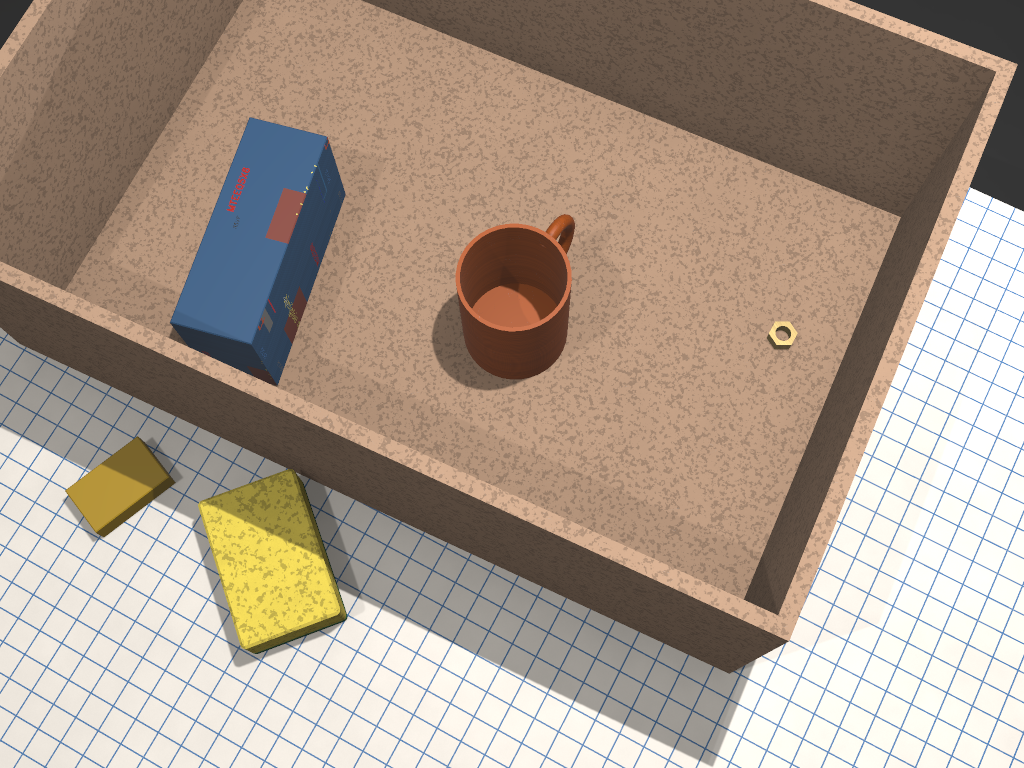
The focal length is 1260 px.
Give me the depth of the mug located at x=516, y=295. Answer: 98.9cm.
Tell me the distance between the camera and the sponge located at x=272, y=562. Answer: 89.4cm.
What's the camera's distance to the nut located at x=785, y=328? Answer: 97.5cm.
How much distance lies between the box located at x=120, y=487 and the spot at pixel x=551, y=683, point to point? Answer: 34.8cm.
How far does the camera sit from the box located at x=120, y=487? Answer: 93.2cm.
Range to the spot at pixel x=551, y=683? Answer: 90.6cm.
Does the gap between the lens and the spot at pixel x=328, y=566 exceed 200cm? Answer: No.
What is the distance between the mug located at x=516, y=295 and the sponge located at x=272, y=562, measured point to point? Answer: 27.9cm.
